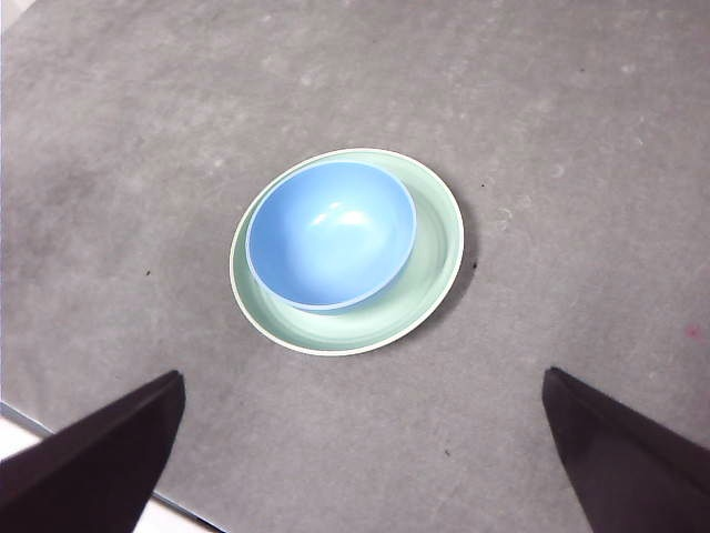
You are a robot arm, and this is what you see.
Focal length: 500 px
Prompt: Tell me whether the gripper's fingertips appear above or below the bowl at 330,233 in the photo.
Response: below

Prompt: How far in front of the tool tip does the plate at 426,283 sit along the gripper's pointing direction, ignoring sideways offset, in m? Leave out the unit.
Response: 0.277

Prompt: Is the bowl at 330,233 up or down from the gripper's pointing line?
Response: down

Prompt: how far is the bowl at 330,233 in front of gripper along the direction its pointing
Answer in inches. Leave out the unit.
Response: 13.0

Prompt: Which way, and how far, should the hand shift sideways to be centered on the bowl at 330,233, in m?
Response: 0.031 left

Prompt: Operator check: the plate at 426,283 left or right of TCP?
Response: right

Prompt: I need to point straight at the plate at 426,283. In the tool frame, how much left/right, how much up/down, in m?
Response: 0.052 right; 0.092 down

